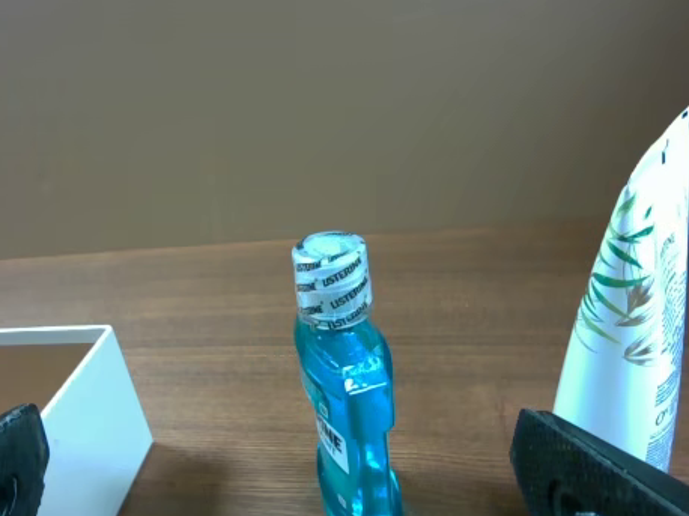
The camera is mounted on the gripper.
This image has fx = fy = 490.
the white tube at (619, 385) separation from fingertips	0.137m
